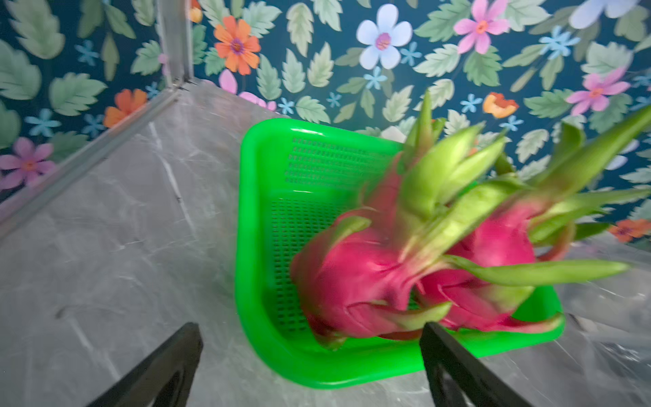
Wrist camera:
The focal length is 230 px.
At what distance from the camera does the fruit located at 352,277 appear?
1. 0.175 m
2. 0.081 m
1
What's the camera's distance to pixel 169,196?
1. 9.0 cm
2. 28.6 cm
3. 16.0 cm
2
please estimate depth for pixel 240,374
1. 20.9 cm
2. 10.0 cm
1
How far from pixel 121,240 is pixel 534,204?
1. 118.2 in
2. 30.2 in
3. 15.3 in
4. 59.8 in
3
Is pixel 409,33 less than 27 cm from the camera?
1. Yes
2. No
2
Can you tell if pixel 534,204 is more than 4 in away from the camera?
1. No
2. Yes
2
